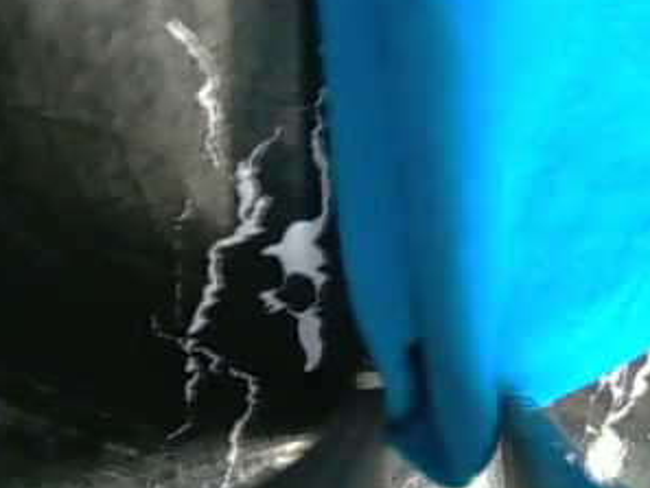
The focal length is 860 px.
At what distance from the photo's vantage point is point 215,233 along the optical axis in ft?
0.40

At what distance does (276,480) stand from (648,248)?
9.3cm

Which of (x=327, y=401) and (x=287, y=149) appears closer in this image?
(x=287, y=149)

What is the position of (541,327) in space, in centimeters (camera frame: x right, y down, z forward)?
(3.8, 1.5, 14.8)

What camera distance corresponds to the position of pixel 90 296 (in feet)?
0.38

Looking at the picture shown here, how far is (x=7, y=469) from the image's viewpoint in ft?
0.38

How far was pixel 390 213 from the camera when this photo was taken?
0.406ft

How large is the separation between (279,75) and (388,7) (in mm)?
18

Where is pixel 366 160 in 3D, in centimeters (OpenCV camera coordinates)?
(0.6, -1.1, 12.1)

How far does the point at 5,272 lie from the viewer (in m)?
0.11

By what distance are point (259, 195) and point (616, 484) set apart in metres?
0.15

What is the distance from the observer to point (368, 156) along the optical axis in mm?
120

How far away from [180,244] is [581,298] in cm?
7.4

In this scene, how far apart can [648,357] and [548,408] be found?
35 mm

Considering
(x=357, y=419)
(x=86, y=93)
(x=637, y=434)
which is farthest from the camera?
(x=637, y=434)

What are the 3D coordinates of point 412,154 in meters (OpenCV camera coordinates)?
(0.012, -0.012, 0.117)

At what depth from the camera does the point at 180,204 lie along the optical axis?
116mm

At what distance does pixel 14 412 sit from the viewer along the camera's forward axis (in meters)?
0.11

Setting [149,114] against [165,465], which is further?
[165,465]

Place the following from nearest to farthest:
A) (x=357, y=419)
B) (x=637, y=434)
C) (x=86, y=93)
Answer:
(x=86, y=93), (x=357, y=419), (x=637, y=434)

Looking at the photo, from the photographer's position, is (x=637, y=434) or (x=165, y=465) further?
(x=637, y=434)

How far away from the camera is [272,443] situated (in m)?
0.14
